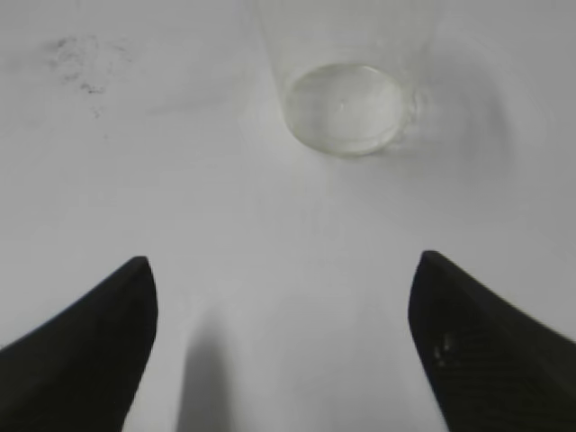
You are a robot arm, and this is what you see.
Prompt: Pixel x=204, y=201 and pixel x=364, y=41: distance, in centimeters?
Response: 11.2

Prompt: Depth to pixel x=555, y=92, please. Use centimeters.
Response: 18.7

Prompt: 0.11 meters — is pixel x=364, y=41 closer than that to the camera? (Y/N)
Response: N

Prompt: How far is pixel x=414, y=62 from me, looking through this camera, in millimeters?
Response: 202

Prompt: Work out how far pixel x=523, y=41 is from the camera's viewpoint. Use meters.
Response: 0.205

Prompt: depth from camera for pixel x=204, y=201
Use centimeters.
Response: 16.6

